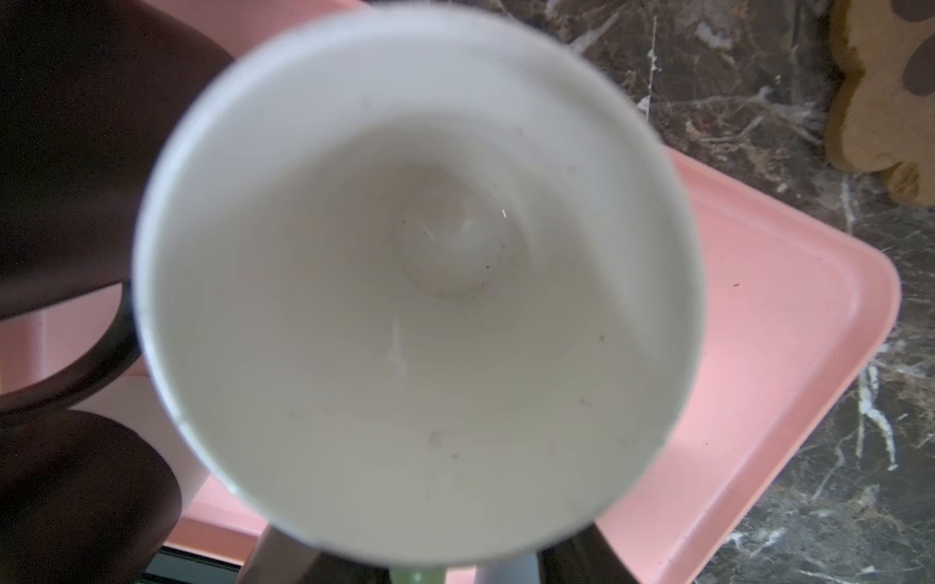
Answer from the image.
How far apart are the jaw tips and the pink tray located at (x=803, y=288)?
7.0 inches
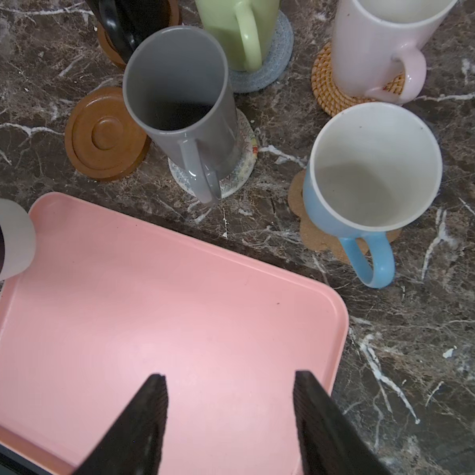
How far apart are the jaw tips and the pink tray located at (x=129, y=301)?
9.4 inches
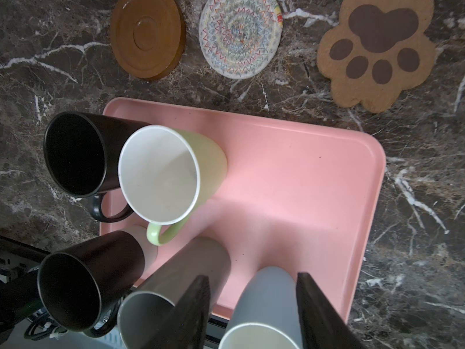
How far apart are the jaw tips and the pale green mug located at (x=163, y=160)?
6.7 inches
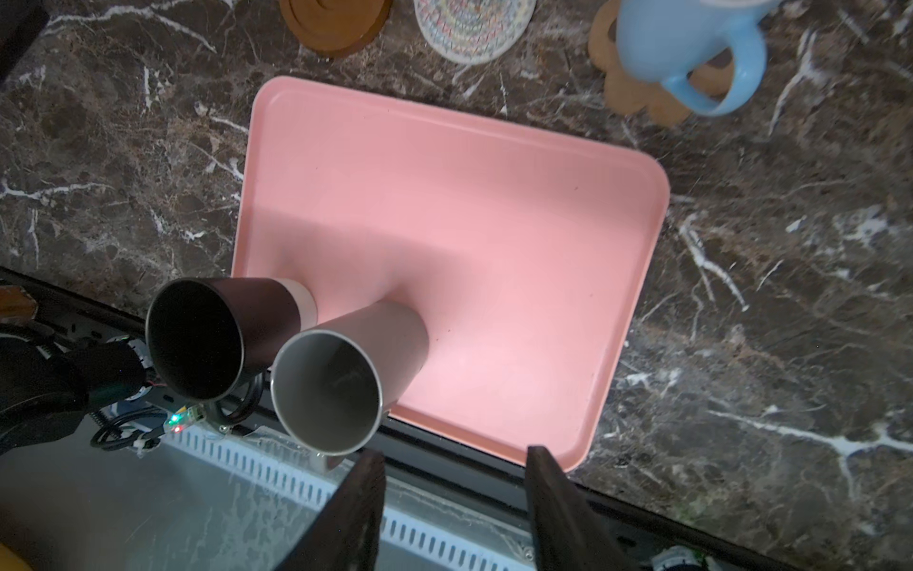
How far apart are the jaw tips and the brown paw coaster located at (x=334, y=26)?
13.7 inches
